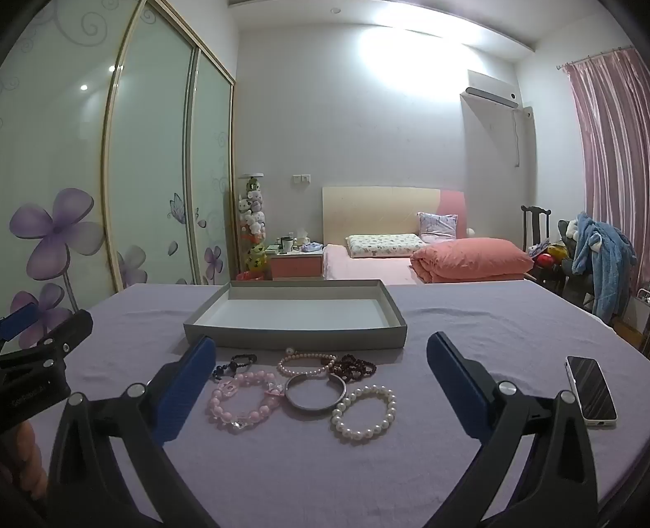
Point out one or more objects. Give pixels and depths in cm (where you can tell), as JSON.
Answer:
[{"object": "bed", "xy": [372, 270], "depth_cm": 166.5}, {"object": "phone", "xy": [591, 390]}, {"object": "pink bead bracelet", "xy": [240, 401]}, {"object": "empty grey box", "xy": [294, 333], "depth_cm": 32.1}, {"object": "wide metal bangle", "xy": [315, 391]}]

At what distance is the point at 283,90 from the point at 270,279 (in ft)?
6.157

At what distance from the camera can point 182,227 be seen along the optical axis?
58.20 inches

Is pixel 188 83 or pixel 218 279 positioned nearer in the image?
pixel 188 83

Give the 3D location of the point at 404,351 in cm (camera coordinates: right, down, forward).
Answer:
(10.8, 11.9, 32.1)

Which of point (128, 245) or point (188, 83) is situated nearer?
point (128, 245)

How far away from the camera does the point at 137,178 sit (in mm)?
969

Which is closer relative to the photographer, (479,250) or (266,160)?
(479,250)

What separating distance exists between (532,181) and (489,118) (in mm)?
927

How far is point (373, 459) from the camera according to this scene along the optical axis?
0.535 ft

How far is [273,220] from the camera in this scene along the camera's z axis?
94.25 inches

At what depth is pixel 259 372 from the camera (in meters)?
0.275

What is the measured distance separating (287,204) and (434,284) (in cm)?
199.2

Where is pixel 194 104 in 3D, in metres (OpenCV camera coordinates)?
(-0.909, -1.122, 1.346)

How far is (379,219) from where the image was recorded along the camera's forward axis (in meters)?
2.319

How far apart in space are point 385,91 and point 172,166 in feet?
6.809

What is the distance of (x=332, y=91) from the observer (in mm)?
2085

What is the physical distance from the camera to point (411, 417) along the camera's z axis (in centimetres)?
20.6
